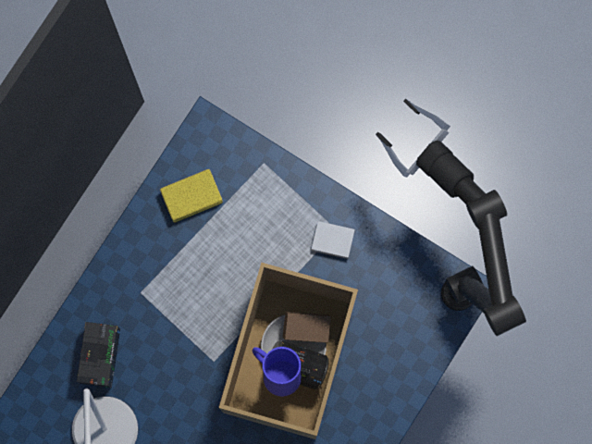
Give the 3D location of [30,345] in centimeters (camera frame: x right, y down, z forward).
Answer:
(-64.6, 30.0, 448.5)

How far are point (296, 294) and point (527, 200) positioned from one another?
2.920 ft

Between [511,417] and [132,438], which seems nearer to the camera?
[132,438]

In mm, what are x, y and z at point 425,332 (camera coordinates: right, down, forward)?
(271, 232, 3876)

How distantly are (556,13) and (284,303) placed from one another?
1.209m

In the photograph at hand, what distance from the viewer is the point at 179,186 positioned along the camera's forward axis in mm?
3882

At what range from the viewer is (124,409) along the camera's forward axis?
3.835m

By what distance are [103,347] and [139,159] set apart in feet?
2.820

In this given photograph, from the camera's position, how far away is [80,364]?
3.794 meters

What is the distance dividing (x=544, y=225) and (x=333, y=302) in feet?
2.793

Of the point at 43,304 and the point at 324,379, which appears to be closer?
the point at 324,379

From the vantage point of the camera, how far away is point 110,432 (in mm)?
3828

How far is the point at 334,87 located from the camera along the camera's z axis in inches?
180.33

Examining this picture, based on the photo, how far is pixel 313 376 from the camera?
147.70 inches

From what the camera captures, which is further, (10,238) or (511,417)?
(511,417)

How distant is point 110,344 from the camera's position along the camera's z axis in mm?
3800

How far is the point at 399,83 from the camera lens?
458.2 centimetres
